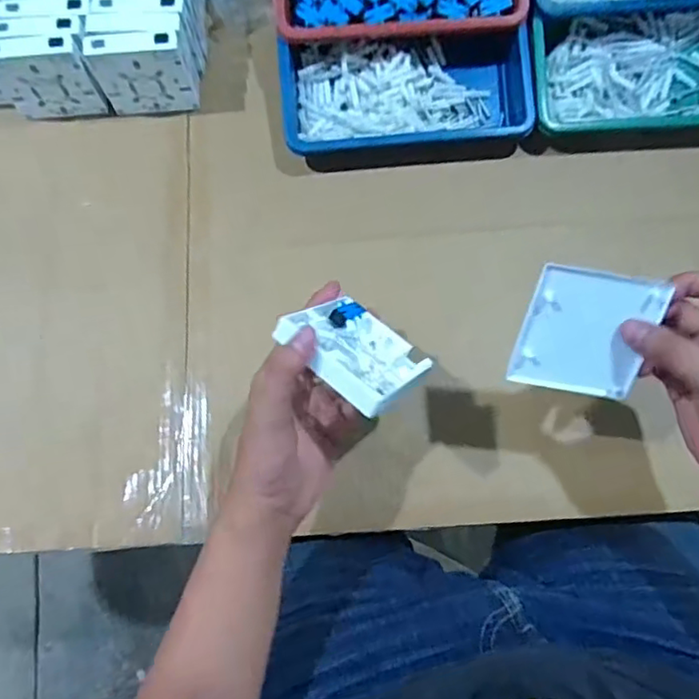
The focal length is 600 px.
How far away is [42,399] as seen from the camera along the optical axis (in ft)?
1.802

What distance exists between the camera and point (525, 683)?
34.2 centimetres

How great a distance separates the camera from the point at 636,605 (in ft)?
1.484

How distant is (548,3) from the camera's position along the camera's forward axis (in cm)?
55.3

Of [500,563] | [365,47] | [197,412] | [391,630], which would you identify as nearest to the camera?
[391,630]

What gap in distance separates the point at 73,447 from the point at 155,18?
0.391 metres

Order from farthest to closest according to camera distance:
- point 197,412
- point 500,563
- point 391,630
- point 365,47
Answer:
point 365,47
point 197,412
point 500,563
point 391,630

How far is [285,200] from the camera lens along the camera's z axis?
597 mm

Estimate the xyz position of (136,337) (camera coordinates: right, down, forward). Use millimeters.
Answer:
(-194, -11, 550)

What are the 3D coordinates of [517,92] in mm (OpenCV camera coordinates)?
(160, -246, 578)

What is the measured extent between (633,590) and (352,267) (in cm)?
37.1

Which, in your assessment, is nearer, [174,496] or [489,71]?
[174,496]

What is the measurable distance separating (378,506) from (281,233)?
277 millimetres

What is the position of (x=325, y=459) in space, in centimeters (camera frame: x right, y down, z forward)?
(-1.8, 8.1, 44.6)

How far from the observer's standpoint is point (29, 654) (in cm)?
116.9

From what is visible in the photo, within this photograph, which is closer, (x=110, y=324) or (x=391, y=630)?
(x=391, y=630)

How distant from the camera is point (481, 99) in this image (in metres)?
0.594

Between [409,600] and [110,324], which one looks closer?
[409,600]

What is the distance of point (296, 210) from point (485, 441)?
0.286m

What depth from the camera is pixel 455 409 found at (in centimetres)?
52.1

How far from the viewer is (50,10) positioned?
1.805ft

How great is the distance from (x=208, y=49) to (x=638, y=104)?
1.431 feet

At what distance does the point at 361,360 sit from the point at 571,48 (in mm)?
407
